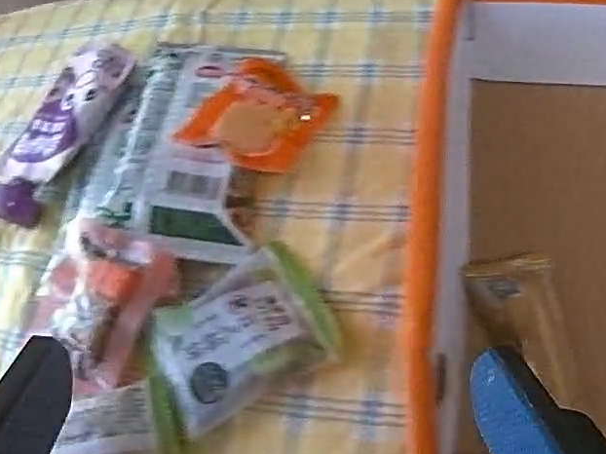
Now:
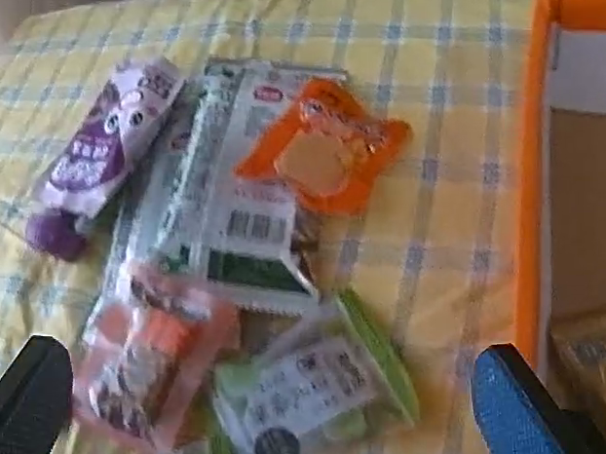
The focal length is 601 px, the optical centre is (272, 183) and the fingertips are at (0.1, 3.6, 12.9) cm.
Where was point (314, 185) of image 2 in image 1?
[247, 146]
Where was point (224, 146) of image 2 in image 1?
[168, 117]
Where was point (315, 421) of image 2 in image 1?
[243, 355]
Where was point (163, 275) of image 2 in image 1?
[109, 229]
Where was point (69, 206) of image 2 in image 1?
[28, 175]
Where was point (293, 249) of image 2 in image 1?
[227, 205]
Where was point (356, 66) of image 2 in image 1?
[293, 48]
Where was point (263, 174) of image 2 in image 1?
[201, 139]
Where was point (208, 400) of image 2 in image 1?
[148, 341]
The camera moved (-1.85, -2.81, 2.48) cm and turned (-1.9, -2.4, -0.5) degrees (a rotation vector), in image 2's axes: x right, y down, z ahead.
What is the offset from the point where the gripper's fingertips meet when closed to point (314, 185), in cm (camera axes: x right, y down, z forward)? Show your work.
Match in image 1: (247, 146)
Lens distortion: small
With the camera's turn undone = (247, 146) rotated by (1.9, 2.4, 0.5) degrees = (273, 126)
Disparity in y = 126 - 185 = -59 px
Pixels from centre = 126 - 183 = -57 px
Depth = (focal length * move down - pixels from centre * move ahead) / disparity = (601 * (-2.81) - (-57) * 2.48) / (-59) = (-1688.81 - (-141.36)) / (-59) = -1547.45 / (-59) = 26.2 cm
Right of the camera = (x - centre x) * depth / focal length = (314 - 272) * 26.2 / 601 = 1.8 cm
Down from the camera = (y - centre y) * depth / focal length = (185 - 183) * 26.2 / 601 = 0.1 cm
From the fingertips = (right, down, depth) - fingertips = (1.8, 0.1, 26.2) - (0.1, 3.6, 12.9) = (1.7, -3.5, 13.3) cm
If I closed now, would that point be between the fingertips? no
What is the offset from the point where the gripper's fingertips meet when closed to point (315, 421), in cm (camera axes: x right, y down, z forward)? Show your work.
Match in image 1: (243, 355)
Lens distortion: too large to triangulate
Depth by eye ~ 21.3 cm
Right of the camera ~ 1.6 cm
Down from the camera ~ 9.0 cm
From the fingertips = (right, down, depth) - fingertips = (1.6, 9.0, 21.3) - (0.1, 3.6, 12.9) = (1.5, 5.4, 8.4) cm
If I closed now, would that point be between the fingertips? no
